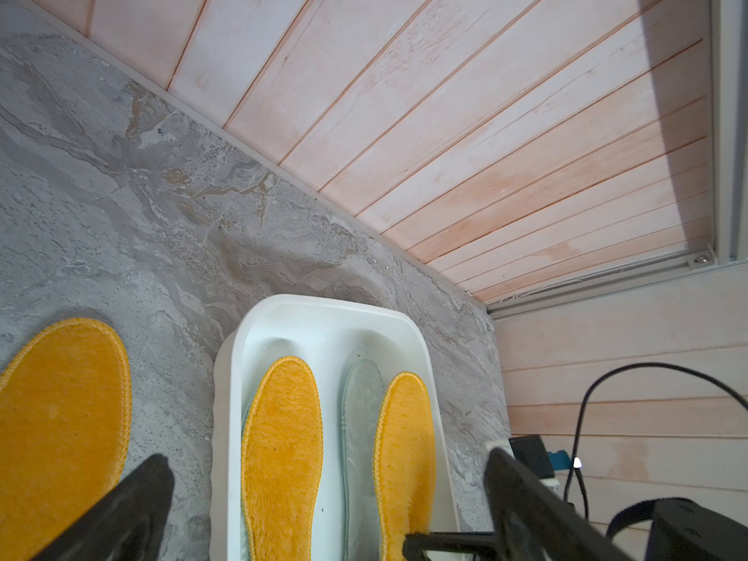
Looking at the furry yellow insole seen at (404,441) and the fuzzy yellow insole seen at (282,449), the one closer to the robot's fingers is the fuzzy yellow insole.
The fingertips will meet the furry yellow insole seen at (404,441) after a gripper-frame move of 7.2 cm to the right, 17.2 cm down and 14.5 cm forward.
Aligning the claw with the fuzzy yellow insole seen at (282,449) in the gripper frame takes 3.8 cm to the left and 14.1 cm down.
